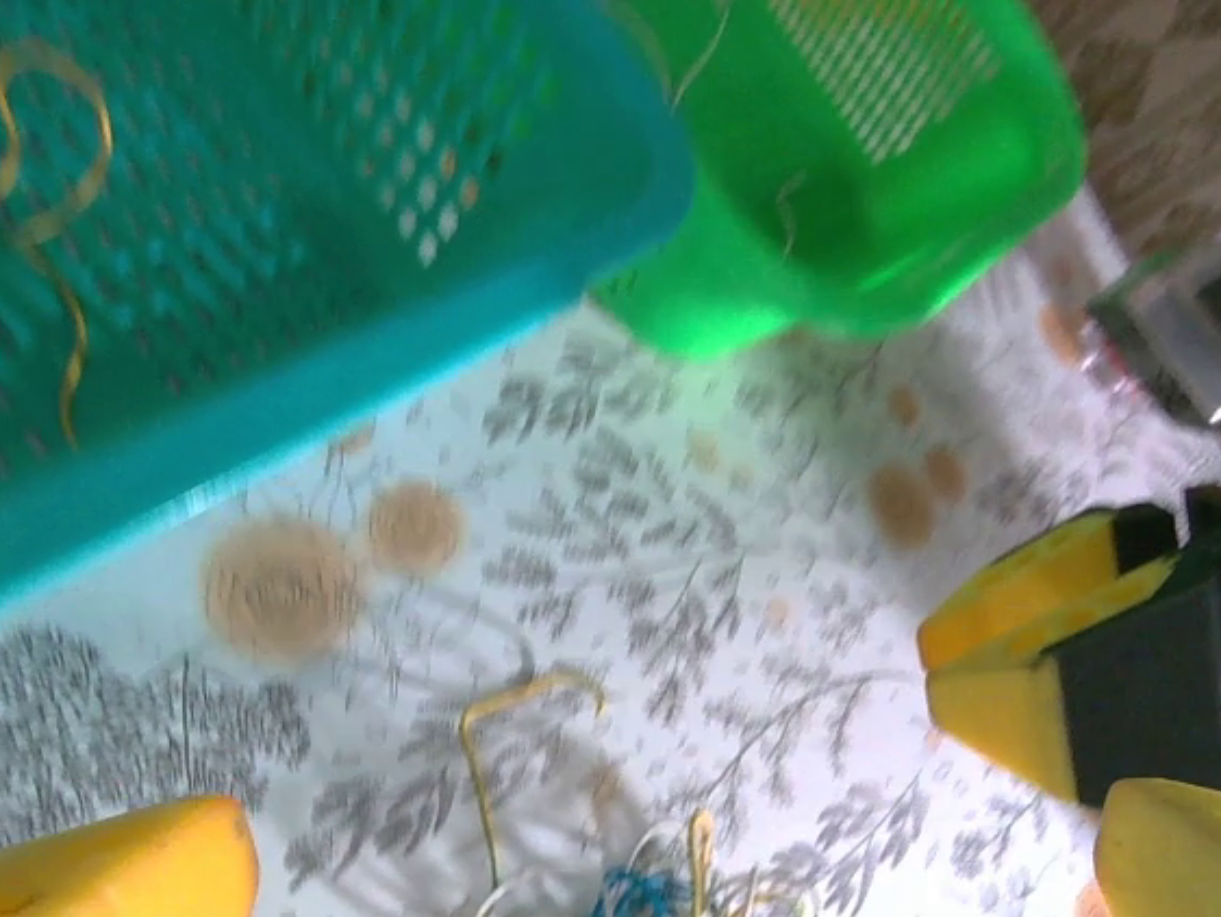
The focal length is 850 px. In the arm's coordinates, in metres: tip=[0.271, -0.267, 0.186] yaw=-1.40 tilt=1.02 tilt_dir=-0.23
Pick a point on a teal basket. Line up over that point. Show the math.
Teal basket: at (357, 190)
Going straight down, the gripper lands at: (342, 888)
Offset right in the image ~ -0.031 m
Offset up in the image ~ 0.204 m
Image right, in the arm's axes = (cos(yaw), sin(yaw)) = (cos(-1.40), sin(-1.40)) = (0.170, -0.985)
Image up, in the arm's axes = (-sin(yaw), cos(yaw)) = (0.985, 0.170)
Move = offset right * image right + offset up * image up = -0.031 * (0.170, -0.985) + 0.204 * (0.985, 0.170) = (0.196, 0.065) m
Goal = tip + move = (0.271, -0.267) + (0.196, 0.065) = (0.467, -0.202) m
Distance to move = sqrt(0.196**2 + 0.065**2) = 0.206 m
Lined up to begin with (within 0.02 m)? 0.206 >= 0.02, so no
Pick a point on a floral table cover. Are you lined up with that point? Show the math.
Floral table cover: at (728, 537)
Going straight down, the gripper lands at: (342, 888)
Offset right in the image ~ 0.124 m
Offset up in the image ~ 0.125 m
Image right, in the arm's axes = (cos(yaw), sin(yaw)) = (cos(-1.40), sin(-1.40)) = (0.170, -0.985)
Image up, in the arm's axes = (-sin(yaw), cos(yaw)) = (0.985, 0.170)
Move = offset right * image right + offset up * image up = 0.124 * (0.170, -0.985) + 0.125 * (0.985, 0.170) = (0.144, -0.101) m
Goal = tip + move = (0.271, -0.267) + (0.144, -0.101) = (0.415, -0.368) m
Distance to move = sqrt(0.144**2 + (-0.101)**2) = 0.176 m
Lined up (within 0.02 m)? 0.176 >= 0.02, so no
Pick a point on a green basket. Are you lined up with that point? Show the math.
Green basket: at (883, 142)
Going straight down, the gripper lands at: (342, 888)
Offset right in the image ~ 0.204 m
Offset up in the image ~ 0.346 m
Image right, in the arm's axes = (cos(yaw), sin(yaw)) = (cos(-1.40), sin(-1.40)) = (0.170, -0.985)
Image up, in the arm's axes = (-sin(yaw), cos(yaw)) = (0.985, 0.170)
Move = offset right * image right + offset up * image up = 0.204 * (0.170, -0.985) + 0.346 * (0.985, 0.170) = (0.375, -0.142) m
Goal = tip + move = (0.271, -0.267) + (0.375, -0.142) = (0.646, -0.409) m
Distance to move = sqrt(0.375**2 + (-0.142)**2) = 0.401 m
Lined up (within 0.02 m)? 0.401 >= 0.02, so no
